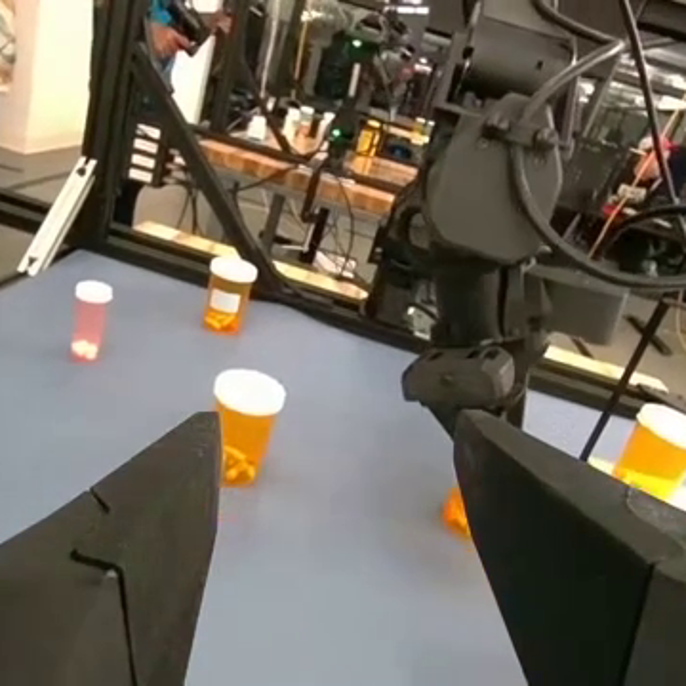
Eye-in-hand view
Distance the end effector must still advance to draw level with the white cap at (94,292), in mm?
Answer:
About 369 mm along the axis.
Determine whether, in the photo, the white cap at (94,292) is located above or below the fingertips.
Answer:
The white cap at (94,292) appears above the fingertips in the photo.
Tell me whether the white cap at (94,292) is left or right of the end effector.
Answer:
Left, judging by the image.
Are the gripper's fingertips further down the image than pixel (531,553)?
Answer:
No.
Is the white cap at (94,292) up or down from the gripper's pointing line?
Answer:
Move the gripper down.
